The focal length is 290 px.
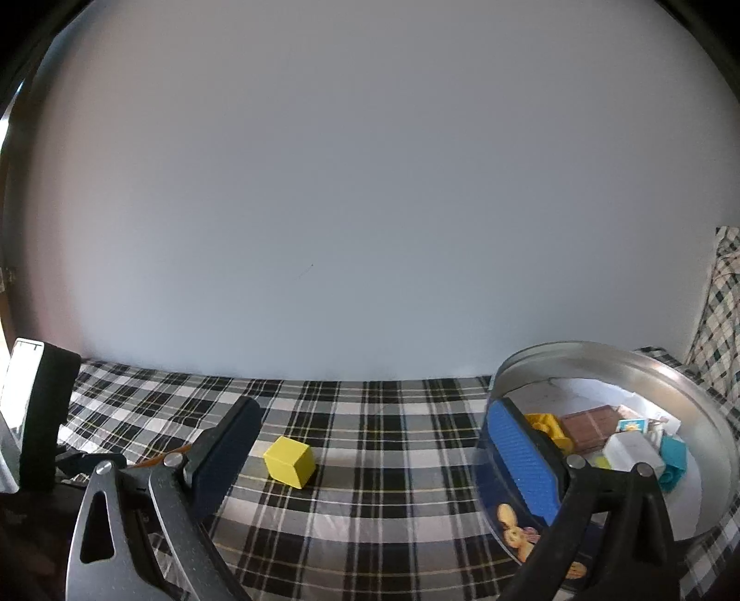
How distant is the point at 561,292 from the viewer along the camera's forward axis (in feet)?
1.014

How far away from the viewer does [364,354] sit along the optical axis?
335 mm

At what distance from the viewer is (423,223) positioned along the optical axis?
0.943 feet

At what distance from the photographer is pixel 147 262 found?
300 millimetres

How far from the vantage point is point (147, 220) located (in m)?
0.282

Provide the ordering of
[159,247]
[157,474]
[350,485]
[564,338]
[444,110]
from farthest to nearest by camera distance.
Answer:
1. [564,338]
2. [159,247]
3. [444,110]
4. [350,485]
5. [157,474]

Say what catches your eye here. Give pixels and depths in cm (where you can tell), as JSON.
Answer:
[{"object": "yellow cube", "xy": [291, 461], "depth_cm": 18.5}, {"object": "brown block", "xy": [590, 427], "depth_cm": 19.2}, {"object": "white box", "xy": [631, 451]}, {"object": "white panel", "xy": [19, 385]}, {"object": "round blue cookie tin", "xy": [615, 370]}]

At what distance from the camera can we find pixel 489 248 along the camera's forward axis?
0.966 ft

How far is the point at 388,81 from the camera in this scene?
231 millimetres

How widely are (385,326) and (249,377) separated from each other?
192 millimetres

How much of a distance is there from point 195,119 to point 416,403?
0.444 metres

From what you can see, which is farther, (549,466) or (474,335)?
(474,335)

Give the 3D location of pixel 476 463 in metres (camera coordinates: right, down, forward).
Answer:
(0.088, 0.123, 0.206)

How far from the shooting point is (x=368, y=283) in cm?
30.9

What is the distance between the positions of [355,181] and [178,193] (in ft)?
0.752

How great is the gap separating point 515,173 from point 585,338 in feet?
0.835

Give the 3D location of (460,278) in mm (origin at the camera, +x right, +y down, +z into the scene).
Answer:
(99, -44, 305)

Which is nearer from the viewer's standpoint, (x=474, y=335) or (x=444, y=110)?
(x=444, y=110)
